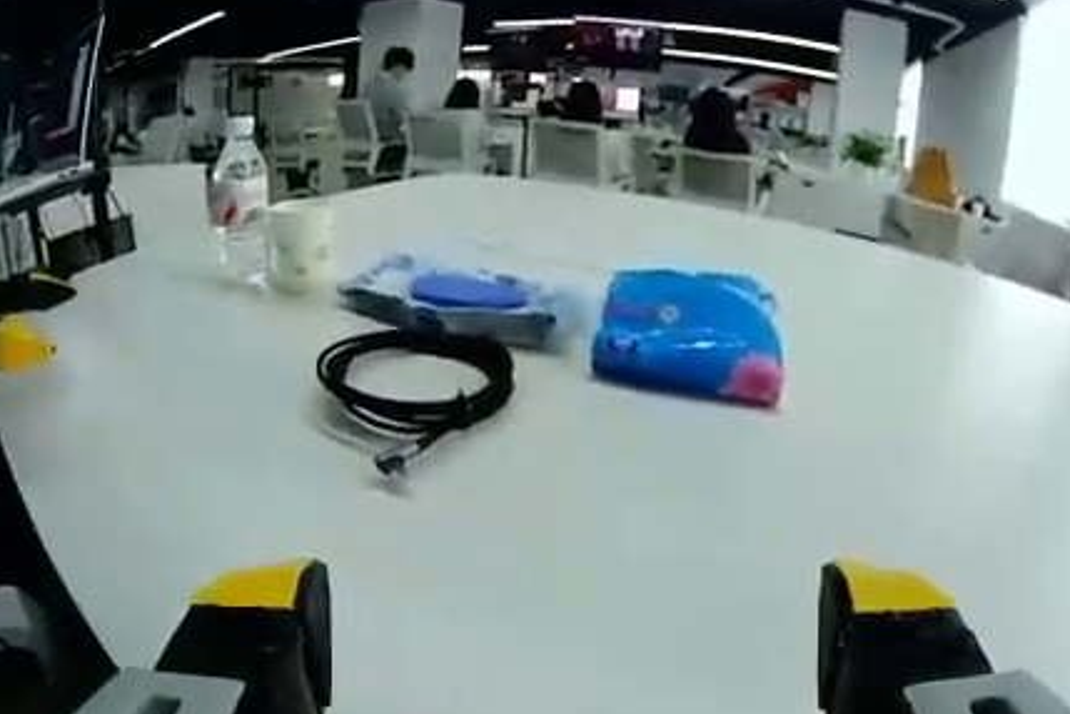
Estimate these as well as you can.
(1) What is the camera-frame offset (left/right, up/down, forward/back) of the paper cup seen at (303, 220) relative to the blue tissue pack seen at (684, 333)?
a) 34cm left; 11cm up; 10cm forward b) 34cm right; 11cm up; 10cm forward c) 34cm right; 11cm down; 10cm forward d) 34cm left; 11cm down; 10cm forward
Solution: a
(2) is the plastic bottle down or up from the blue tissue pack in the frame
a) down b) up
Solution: b
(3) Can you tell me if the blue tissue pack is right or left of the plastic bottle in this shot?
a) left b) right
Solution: b
